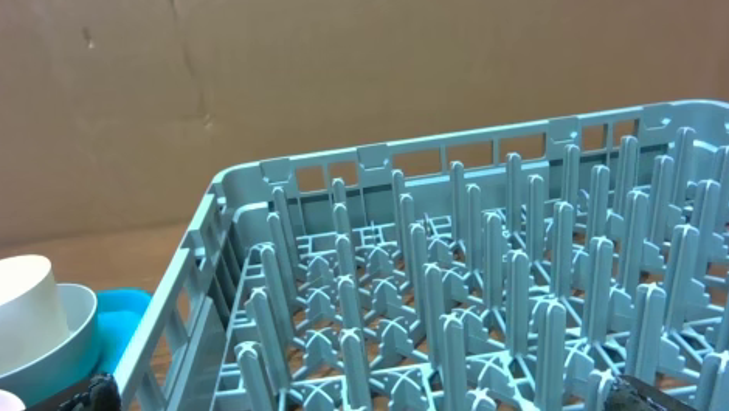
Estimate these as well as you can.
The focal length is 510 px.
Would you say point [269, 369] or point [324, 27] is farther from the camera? I'd go with point [324, 27].
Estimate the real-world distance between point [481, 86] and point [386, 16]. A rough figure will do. Straight line: 13 cm.
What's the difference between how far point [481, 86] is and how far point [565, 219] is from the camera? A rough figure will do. Estimated 21 cm.
